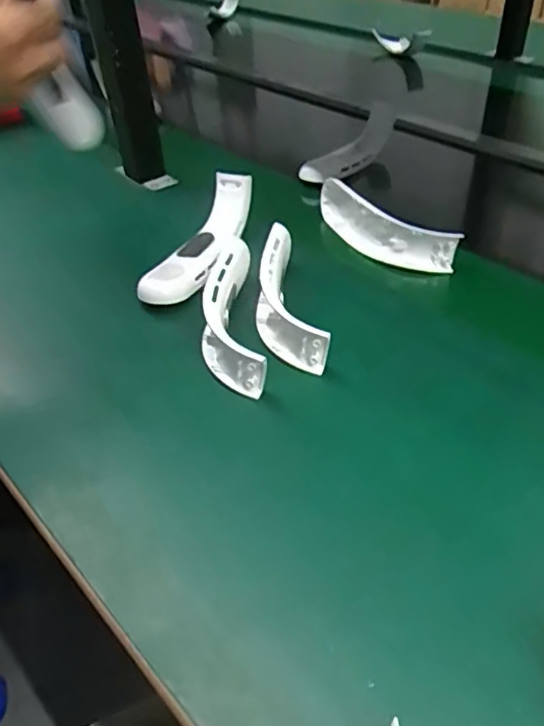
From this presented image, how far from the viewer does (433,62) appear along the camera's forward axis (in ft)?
4.361

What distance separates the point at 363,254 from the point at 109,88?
39.5 cm

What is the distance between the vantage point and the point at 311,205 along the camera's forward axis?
83.0cm

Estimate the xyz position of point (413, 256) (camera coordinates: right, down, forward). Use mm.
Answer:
(157, -115, 642)

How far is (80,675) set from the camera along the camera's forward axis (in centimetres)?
106.5

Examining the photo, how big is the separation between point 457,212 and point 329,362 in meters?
0.932

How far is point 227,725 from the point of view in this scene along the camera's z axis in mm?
277

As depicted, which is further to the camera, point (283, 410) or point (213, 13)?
point (213, 13)

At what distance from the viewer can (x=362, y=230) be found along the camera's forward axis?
2.307 ft

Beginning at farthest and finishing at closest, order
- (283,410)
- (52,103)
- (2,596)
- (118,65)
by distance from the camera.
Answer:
(2,596) → (118,65) → (52,103) → (283,410)

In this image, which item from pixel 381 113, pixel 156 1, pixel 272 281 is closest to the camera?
pixel 272 281

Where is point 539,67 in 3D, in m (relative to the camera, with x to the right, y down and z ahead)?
(0.591, -0.641, 1.315)

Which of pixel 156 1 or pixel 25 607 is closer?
pixel 25 607

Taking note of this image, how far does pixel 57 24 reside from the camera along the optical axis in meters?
0.541

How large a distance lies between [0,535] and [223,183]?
76.3 cm

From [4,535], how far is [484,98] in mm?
1349

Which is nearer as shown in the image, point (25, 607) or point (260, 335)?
point (260, 335)

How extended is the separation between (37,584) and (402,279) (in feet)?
2.931

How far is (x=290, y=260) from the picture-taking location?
620 millimetres

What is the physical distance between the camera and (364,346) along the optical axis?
1.724 ft

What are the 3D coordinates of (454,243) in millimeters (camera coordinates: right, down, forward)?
(195, -125, 619)

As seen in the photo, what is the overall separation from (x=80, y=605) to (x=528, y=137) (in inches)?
80.93

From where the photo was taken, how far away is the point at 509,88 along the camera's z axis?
1333 mm
